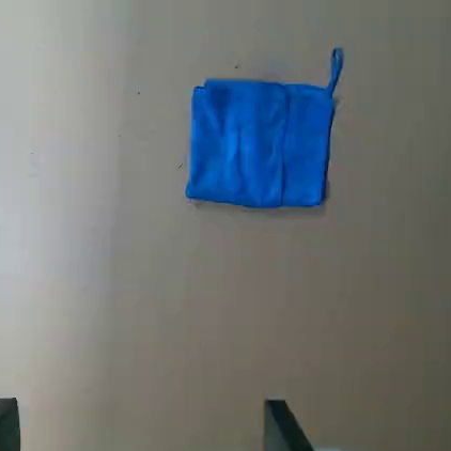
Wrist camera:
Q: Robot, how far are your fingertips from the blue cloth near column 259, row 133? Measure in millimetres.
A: 420
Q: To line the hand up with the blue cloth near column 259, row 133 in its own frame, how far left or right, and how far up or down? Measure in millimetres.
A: right by 119; up by 165
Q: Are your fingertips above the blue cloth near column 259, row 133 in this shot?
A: no
